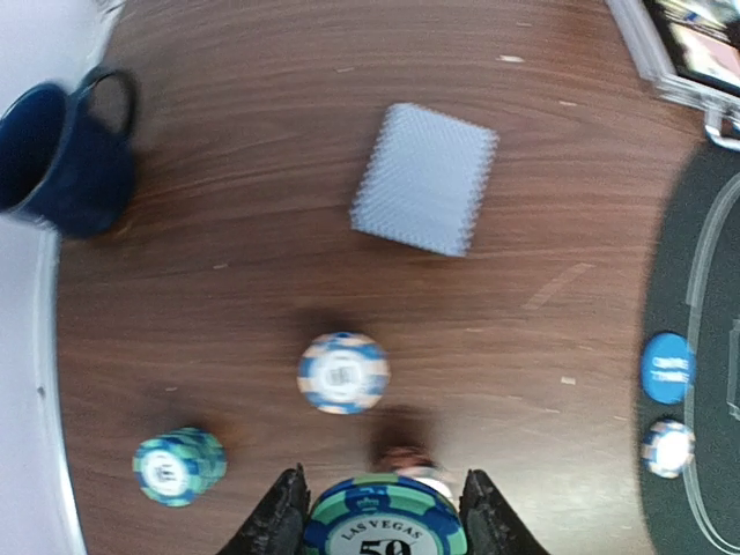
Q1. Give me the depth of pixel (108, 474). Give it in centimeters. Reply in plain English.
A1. 21.2 centimetres, roughly.

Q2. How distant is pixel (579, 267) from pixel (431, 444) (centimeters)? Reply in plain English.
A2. Straight line: 14.7 centimetres.

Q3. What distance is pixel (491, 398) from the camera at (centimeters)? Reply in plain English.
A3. I'd estimate 22.2 centimetres.

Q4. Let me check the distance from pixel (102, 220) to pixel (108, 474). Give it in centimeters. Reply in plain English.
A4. Just about 18.2 centimetres.

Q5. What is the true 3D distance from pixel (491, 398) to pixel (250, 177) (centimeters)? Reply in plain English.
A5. About 20.7 centimetres, straight-line.

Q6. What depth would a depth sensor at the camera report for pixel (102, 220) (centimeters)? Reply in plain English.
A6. That's 22.0 centimetres.

